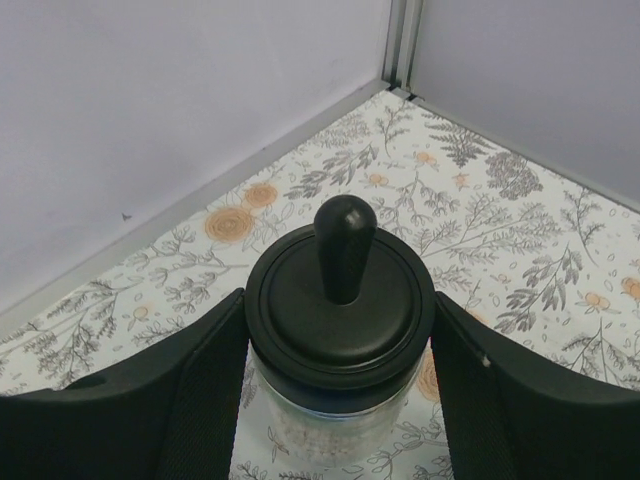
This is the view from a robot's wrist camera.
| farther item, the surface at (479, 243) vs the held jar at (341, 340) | surface at (479, 243) |
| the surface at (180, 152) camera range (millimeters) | 372 |
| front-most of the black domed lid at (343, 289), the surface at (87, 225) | black domed lid at (343, 289) |
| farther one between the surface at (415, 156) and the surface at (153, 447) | surface at (415, 156) |
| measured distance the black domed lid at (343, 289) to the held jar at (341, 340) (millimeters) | 15 |
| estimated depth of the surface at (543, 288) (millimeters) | 315 |
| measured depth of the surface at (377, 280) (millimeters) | 136 |
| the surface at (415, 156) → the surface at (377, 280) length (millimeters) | 305 |
